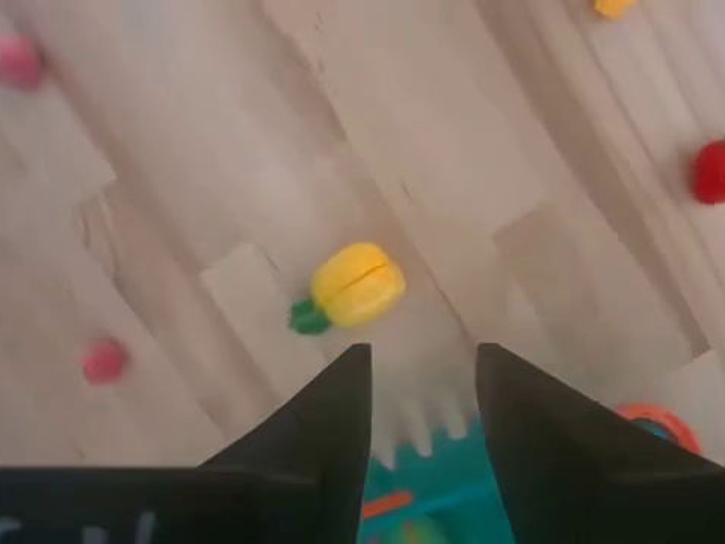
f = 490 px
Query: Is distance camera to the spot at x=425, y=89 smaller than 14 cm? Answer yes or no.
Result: No
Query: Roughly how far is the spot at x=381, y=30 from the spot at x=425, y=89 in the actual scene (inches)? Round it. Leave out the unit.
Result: 2
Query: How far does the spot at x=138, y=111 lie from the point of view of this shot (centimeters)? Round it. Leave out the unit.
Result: 32
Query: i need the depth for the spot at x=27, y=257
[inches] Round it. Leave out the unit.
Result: 13
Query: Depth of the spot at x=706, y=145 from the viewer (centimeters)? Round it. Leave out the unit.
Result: 30
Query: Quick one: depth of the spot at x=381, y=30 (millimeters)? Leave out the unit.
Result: 306
